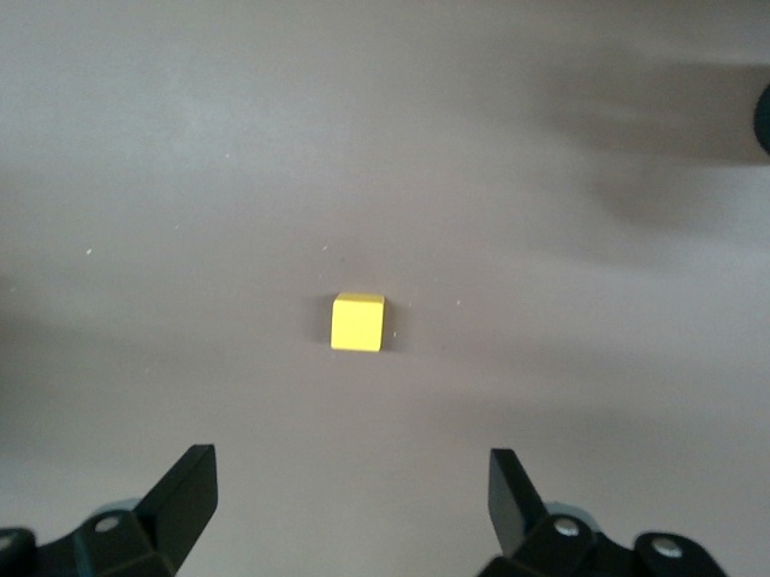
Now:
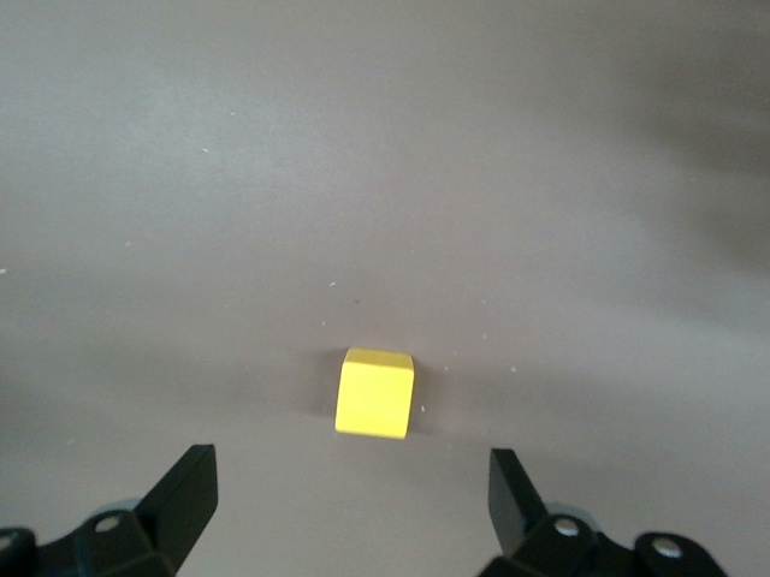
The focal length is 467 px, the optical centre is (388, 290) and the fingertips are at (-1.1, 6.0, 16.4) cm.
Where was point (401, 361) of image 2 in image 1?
[375, 299]
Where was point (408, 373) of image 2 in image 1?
[379, 306]
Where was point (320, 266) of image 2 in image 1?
[315, 236]
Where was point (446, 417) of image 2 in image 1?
[412, 339]
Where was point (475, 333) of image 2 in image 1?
[429, 278]
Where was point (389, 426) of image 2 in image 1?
[368, 344]
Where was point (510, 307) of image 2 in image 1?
[454, 258]
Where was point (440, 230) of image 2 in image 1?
[400, 204]
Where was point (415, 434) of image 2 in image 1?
[389, 352]
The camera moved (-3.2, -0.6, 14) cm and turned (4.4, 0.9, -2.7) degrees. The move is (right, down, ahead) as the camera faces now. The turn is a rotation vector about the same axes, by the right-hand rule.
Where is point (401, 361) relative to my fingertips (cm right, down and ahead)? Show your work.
In image 1: (375, 299)
Lens distortion: small
Without the rotation = (375, 299) rotated by (-4.4, -0.9, 2.7) degrees = (366, 334)
Parallax in x = 366 - 401 = -35 px
Pixels from centre = 366 - 388 = -22 px
Depth = (focal length · move right - pixels from centre · move ahead) / parallax = (467 · (-3.2) - (-22) · 14) / (-35) = (-1494.4 - (-308)) / (-35) = -1186.4 / (-35) = 33.9 cm
Right of the camera = (x - centre x) · depth / focal length = (401 - 388) · 33.9 / 467 = 0.9 cm
Down from the camera = (y - centre y) · depth / focal length = (361 - 290) · 33.9 / 467 = 5.2 cm
From the fingertips = (right, down, depth) - fingertips = (0.9, 5.2, 33.9) - (-1.1, 6.0, 16.4) = (2.0, -0.8, 17.5) cm
Would the fingertips close on that exact spot? no
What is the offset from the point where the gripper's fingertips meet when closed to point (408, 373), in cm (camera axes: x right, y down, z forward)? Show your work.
In image 1: (379, 306)
Lens distortion: small
Without the rotation = (379, 306) rotated by (-4.4, -0.9, 2.7) degrees = (370, 341)
Parallax in x = 370 - 408 = -38 px
Pixels from centre = 370 - 388 = -18 px
Depth = (focal length · move right - pixels from centre · move ahead) / parallax = (467 · (-3.2) - (-18) · 14) / (-38) = (-1494.4 - (-252)) / (-38) = -1242.4 / (-38) = 32.7 cm
Right of the camera = (x - centre x) · depth / focal length = (408 - 388) · 32.7 / 467 = 1.4 cm
Down from the camera = (y - centre y) · depth / focal length = (373 - 290) · 32.7 / 467 = 5.8 cm
From the fingertips = (right, down, depth) - fingertips = (1.4, 5.8, 32.7) - (-1.1, 6.0, 16.4) = (2.5, -0.2, 16.3) cm
Would the fingertips close on that exact spot? no
